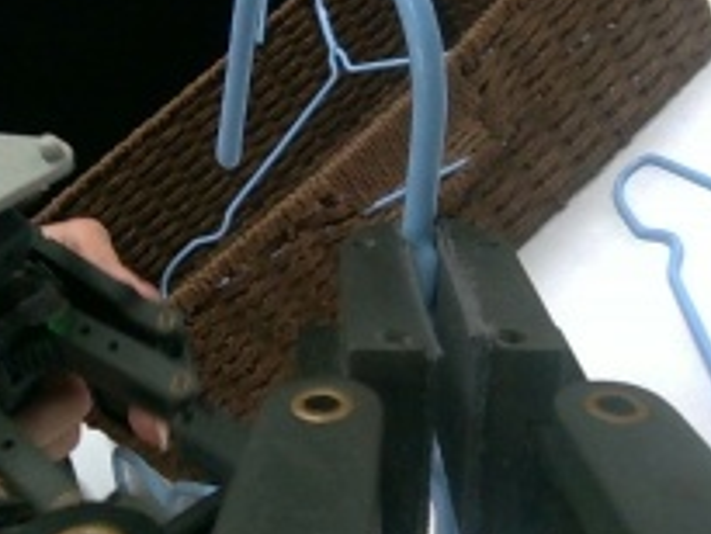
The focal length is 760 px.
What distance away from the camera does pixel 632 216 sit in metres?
0.364

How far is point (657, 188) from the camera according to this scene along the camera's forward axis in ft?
1.215

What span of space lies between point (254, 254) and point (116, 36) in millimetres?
844

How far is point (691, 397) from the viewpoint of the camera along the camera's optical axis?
0.284 metres

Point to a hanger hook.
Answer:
(428, 74)

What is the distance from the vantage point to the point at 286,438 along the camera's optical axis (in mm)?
65

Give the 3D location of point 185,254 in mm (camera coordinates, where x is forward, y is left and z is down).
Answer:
(573, 129, -9)

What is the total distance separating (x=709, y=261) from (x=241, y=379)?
0.699ft

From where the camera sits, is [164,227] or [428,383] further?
[164,227]

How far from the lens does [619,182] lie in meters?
0.386

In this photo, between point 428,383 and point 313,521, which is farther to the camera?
point 428,383

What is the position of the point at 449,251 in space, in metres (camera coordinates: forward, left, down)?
(0.100, -0.012, -0.002)

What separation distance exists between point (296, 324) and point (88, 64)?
0.842 meters

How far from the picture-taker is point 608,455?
2.48 inches

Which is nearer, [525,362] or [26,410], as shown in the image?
[525,362]

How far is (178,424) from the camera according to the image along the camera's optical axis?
8.80 inches

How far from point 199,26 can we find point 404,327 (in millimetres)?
1089

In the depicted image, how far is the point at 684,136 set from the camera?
38.5 centimetres
